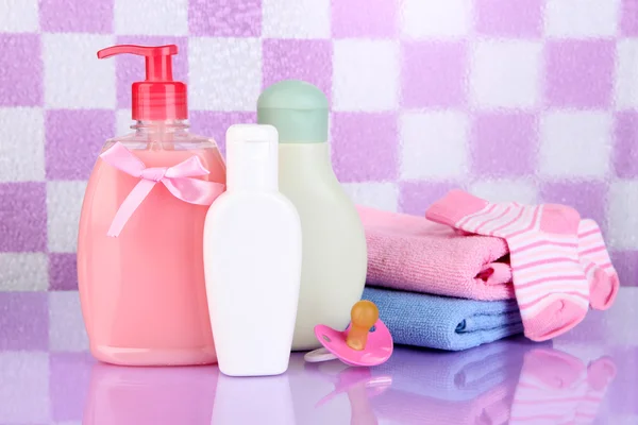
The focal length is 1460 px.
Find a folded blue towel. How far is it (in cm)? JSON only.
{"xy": [443, 319], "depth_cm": 87.4}
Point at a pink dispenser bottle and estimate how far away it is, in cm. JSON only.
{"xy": [148, 230], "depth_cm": 81.9}
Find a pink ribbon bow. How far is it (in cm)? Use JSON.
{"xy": [155, 176], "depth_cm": 81.4}
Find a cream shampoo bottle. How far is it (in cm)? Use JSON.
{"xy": [317, 209], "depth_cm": 85.1}
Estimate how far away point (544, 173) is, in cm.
116.9
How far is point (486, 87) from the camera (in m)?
1.155
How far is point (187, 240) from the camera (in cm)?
82.2
